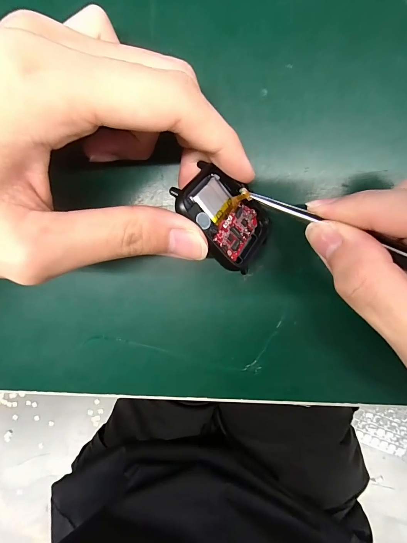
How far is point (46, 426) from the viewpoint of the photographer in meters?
1.050

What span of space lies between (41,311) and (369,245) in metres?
0.167

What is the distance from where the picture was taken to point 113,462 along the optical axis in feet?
1.024

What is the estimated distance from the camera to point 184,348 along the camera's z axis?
162 mm

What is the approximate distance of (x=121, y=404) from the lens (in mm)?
372

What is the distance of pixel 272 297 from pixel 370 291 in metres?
0.058

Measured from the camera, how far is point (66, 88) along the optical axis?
0.271 ft

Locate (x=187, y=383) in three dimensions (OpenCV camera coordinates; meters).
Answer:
(-0.009, 0.064, 0.166)

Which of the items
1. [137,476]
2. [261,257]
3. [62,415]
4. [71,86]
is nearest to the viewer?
[71,86]

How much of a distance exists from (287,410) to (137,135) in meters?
0.299

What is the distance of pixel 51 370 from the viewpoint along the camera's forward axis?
171mm

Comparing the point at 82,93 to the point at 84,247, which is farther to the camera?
the point at 84,247

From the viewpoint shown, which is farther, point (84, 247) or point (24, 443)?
point (24, 443)

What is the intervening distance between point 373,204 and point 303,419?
26.7cm

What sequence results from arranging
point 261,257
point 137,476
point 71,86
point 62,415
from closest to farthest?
point 71,86 < point 261,257 < point 137,476 < point 62,415

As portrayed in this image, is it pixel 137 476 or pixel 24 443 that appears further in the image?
pixel 24 443

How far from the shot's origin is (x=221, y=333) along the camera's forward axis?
0.519 feet

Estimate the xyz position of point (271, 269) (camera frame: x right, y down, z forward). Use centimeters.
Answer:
(3.6, -0.1, 15.3)

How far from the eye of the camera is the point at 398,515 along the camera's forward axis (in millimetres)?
986

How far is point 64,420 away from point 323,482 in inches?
41.85

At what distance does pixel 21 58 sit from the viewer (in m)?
0.078

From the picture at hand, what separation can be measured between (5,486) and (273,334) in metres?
1.473

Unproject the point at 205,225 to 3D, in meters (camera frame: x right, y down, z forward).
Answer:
(0.001, -0.019, 0.122)
